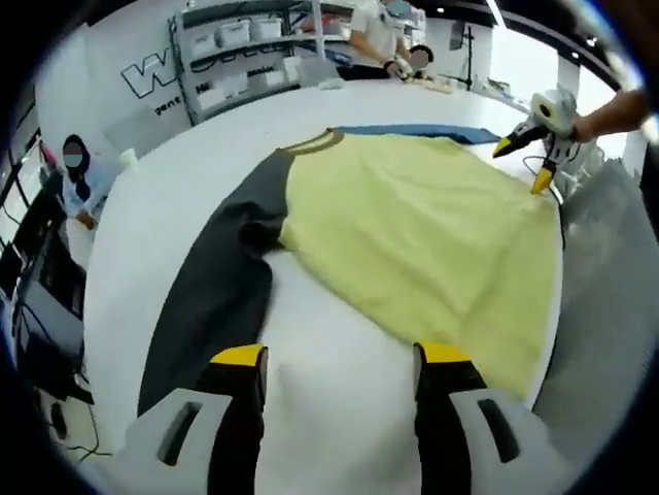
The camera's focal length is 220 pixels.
The camera sees the point at x=498, y=354 at a depth of 115 mm.
The point at x=228, y=232 appears at a camera distance of 213 mm.
The camera is separated from the point at x=356, y=323 by 150 mm.
The z-distance from the camera to the point at x=353, y=283 is 169 mm.
The point at x=201, y=137 lies at roughly 529 mm from the camera.
The point at x=184, y=378 lies at roughly 118 mm from the camera.
In camera coordinates, the point at x=335, y=211 has a depth of 221 mm.
